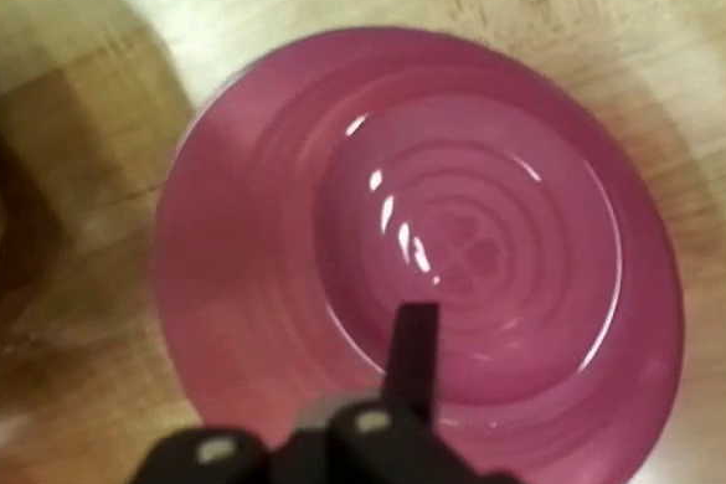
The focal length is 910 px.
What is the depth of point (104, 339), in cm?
28.8
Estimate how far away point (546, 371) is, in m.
0.22
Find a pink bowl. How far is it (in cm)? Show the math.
Position in the image: (398, 176)
Opposite edges: (163, 190), (682, 320)
Apparent size = sqrt((682 - 163)^2 + (320 - 190)^2) = 535 px
Actual size: about 13.2 cm
Depth = focal length * actual size / apparent size = 910 * 13.2 / 535 = 22.5 cm
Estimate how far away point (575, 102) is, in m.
0.22
